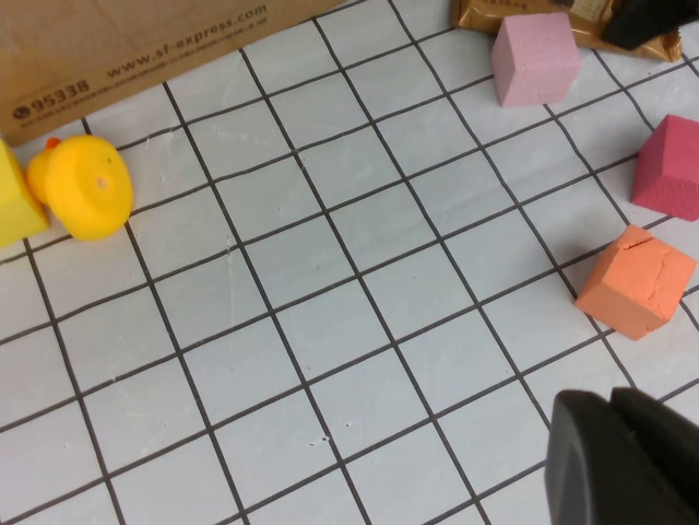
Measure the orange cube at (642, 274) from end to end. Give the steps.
True span ≈ 4.8 cm
Edges: (612, 327), (662, 240)
Apparent span = √((662 − 612)² + (327 − 240)²) = 100 px
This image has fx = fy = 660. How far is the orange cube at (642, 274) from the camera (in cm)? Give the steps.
Depth = focal length × true span / apparent span = 660 × 4.8 / 100 = 31.7 cm
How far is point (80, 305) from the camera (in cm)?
32.5
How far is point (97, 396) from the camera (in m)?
0.309
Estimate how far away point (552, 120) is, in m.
0.380
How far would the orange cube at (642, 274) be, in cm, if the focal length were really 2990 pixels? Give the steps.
Depth = focal length × true span / apparent span = 2990 × 4.8 / 100 = 143.5 cm
